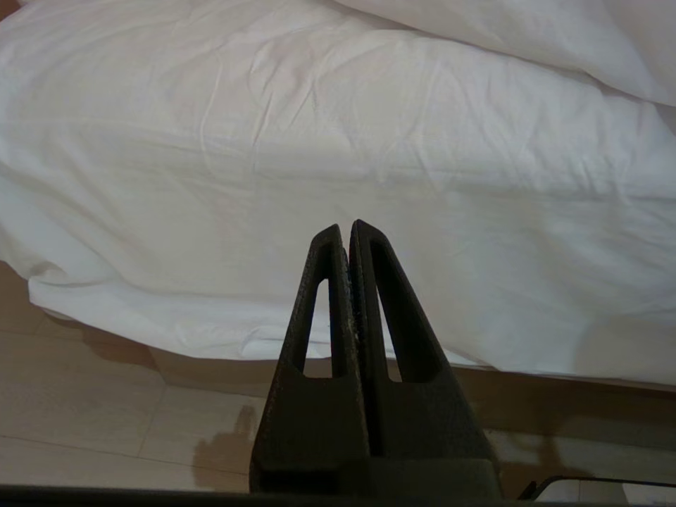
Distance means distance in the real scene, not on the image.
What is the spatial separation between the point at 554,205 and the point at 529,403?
51.7 cm

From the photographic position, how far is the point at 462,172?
37.8cm

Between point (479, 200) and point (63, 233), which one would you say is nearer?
point (479, 200)

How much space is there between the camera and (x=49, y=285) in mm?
530

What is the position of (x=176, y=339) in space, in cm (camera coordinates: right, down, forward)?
(-18.6, 9.8, 51.3)

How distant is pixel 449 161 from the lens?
0.377 meters

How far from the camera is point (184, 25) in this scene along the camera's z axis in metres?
0.476

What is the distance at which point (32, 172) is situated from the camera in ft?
1.403

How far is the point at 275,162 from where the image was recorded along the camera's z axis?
0.389 meters

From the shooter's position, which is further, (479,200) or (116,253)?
(116,253)

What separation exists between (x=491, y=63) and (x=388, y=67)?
91mm

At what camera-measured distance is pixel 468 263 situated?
42.5cm

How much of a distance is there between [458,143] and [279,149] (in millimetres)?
146

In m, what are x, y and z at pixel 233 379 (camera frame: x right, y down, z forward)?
(-0.178, 0.214, 0.764)

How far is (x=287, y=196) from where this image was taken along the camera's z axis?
1.341ft

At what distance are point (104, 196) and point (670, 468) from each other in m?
0.884

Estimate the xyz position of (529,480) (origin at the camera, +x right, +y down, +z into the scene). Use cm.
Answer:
(29.2, 34.9, 71.9)

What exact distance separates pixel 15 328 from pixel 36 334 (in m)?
0.054

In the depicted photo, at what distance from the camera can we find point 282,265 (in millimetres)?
467

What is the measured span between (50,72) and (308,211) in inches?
11.35

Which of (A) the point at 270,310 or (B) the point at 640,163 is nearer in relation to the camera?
(B) the point at 640,163

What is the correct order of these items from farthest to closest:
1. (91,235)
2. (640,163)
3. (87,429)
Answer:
(87,429), (91,235), (640,163)

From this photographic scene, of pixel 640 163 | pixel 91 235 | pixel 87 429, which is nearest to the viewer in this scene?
pixel 640 163
